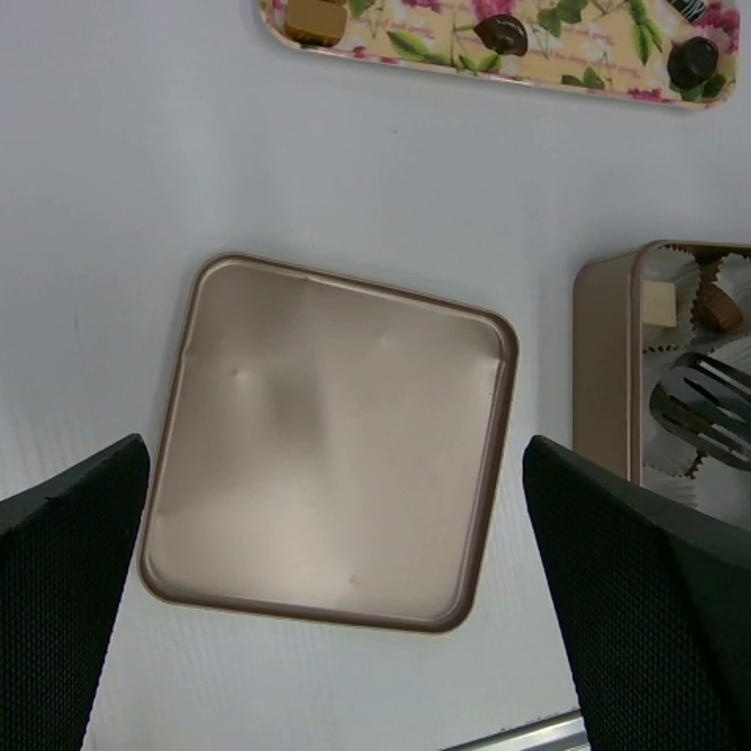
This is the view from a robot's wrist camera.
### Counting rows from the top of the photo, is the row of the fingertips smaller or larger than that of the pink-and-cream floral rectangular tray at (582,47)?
larger

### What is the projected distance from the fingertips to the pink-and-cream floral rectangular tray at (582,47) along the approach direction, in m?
0.309 m

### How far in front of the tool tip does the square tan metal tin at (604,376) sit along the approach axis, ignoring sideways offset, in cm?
13.9 cm

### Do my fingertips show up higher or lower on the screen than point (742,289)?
lower

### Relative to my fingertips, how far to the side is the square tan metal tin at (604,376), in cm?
right by 14.9 cm

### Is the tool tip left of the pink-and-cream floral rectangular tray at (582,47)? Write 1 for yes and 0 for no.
1

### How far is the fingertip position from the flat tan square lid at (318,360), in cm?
19.3 cm

